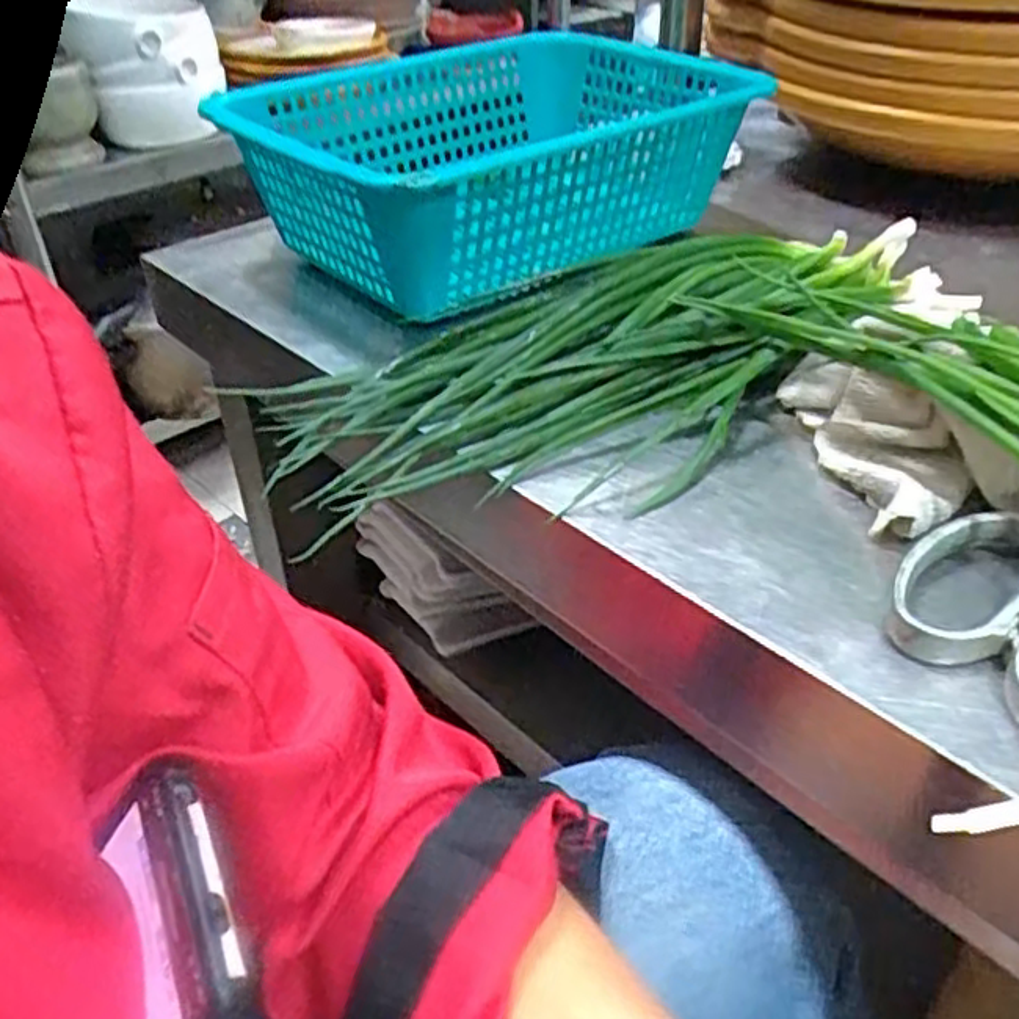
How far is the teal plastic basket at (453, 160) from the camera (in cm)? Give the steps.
Edge pixels: (256, 194), (773, 93)
True size: about 31.6 cm
Size in the image = sqrt((773 - 256)^2 + (194 - 93)^2) = 527 px
Focal length: about 940 px
Depth = focal length * true size / size in the image = 940 * 31.6 / 527 = 56.4 cm
